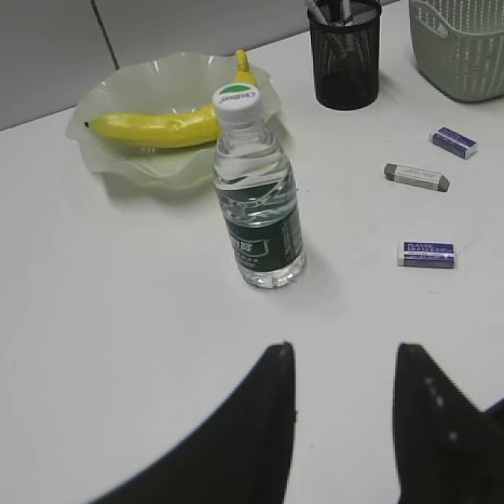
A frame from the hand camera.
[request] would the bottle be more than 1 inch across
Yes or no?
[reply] Yes.
